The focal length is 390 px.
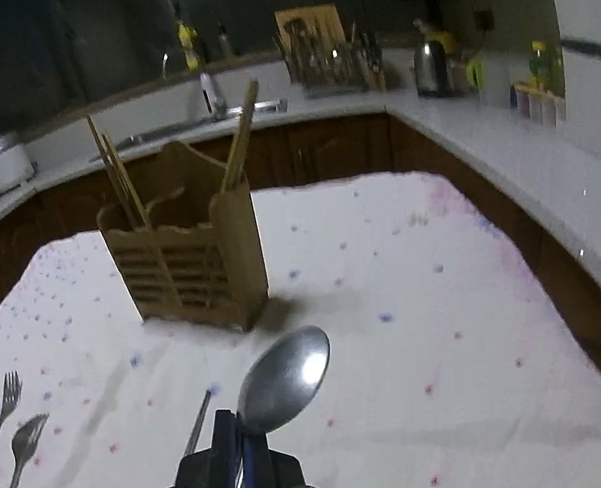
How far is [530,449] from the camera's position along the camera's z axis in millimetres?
203

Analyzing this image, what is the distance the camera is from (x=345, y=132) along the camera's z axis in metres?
1.290

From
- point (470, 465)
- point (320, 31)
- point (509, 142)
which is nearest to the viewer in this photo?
point (470, 465)

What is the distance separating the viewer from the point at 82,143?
1.764m

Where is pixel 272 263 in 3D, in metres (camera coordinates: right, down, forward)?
(-0.034, 0.023, 0.467)

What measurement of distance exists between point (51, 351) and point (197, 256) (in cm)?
22.9

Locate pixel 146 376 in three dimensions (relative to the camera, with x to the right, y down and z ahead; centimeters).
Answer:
(-14.1, 12.1, 31.9)

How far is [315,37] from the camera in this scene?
1.472m

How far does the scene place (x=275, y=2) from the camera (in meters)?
1.638

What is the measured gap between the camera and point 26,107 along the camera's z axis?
1749 millimetres

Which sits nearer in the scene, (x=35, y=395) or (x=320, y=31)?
(x=35, y=395)

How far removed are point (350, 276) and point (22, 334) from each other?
1.435 feet

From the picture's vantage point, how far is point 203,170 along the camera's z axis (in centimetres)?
36.0

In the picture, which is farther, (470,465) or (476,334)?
(476,334)

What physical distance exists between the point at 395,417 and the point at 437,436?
0.114 ft

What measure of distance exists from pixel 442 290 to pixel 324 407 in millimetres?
180

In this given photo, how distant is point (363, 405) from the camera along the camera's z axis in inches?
10.40

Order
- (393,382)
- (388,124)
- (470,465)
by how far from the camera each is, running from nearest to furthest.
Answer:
(470,465)
(393,382)
(388,124)

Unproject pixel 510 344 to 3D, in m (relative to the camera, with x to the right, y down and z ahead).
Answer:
(0.187, 0.076, 0.292)

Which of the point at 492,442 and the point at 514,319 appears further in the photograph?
the point at 514,319

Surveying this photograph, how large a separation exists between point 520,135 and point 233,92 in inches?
52.43

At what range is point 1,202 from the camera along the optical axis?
1.245 metres

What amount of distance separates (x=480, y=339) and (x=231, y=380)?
8.69 inches
